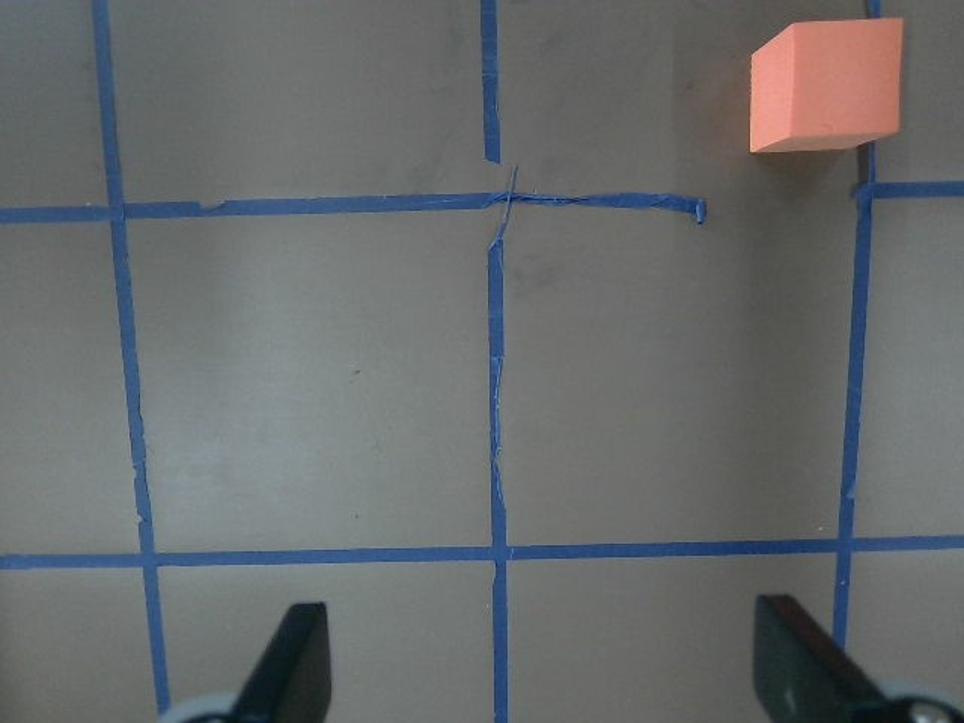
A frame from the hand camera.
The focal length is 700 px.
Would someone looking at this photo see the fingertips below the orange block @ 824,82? Yes.
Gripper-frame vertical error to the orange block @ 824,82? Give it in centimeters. 18.8 centimeters up.
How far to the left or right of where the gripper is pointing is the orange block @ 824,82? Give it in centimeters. 17.2 centimeters right.
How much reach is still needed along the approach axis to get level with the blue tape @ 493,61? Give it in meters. Around 0.302 meters.
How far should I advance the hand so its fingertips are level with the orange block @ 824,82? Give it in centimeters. Around 24.5 centimeters.
